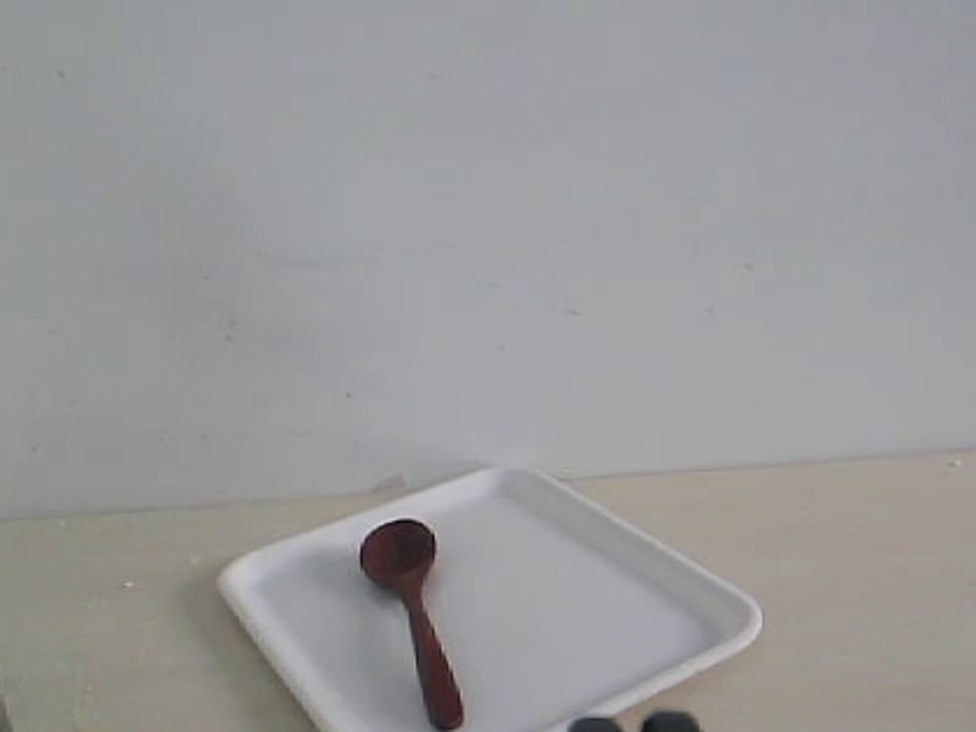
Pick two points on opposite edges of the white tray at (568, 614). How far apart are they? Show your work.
Physical span ≈ 19.3 cm
Edges: (301, 699), (638, 530)
Span in the image = √((638 - 301)² + (699 - 530)²) = 377 px
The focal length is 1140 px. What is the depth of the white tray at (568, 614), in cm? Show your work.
Depth = focal length · physical span / span in the image = 1140 · 19.3 / 377 = 58.4 cm
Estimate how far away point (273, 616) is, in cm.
57.6
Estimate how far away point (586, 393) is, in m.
0.680
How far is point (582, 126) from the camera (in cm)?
60.6
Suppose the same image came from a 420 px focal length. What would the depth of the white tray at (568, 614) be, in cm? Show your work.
Depth = focal length · physical span / span in the image = 420 · 19.3 / 377 = 21.5 cm
